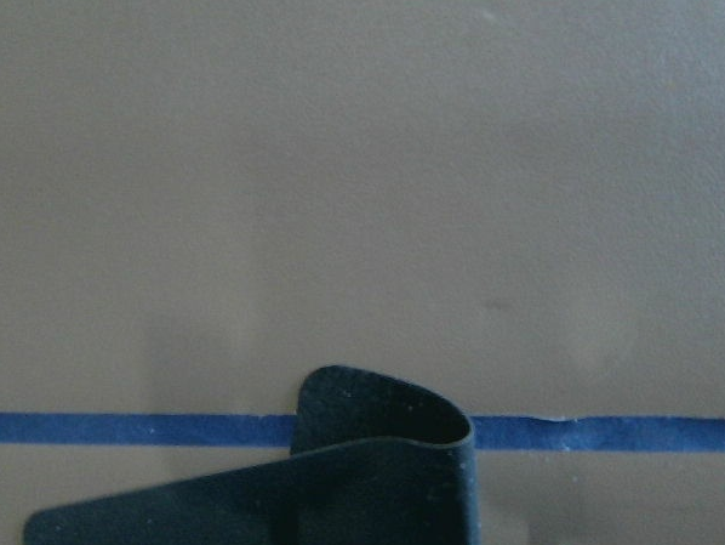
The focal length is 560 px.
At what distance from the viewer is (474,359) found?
15.5 cm

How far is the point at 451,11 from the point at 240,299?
0.095 m

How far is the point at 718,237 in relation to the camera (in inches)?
5.60

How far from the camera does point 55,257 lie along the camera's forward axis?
164 millimetres

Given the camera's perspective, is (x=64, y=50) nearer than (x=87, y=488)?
Yes

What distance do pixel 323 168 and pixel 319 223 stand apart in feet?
0.049

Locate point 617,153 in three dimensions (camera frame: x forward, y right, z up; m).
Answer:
(0.141, 0.065, 0.030)

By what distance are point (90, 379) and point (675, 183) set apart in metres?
0.173

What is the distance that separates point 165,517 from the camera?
16.0 centimetres

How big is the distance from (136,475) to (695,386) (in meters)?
0.163

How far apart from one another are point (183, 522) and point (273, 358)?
0.051m

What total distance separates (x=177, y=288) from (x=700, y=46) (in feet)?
0.492

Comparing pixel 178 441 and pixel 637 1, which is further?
pixel 178 441

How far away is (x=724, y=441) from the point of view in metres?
0.151

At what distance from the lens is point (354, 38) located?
14.4 cm

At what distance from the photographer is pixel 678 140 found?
13.9 centimetres

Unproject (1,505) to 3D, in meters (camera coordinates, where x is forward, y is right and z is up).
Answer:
(0.180, -0.116, -0.075)

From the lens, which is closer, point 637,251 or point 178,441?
point 637,251

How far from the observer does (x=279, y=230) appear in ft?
0.508

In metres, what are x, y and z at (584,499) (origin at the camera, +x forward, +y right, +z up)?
(0.158, 0.063, -0.064)

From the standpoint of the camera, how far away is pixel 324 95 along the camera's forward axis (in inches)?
5.79
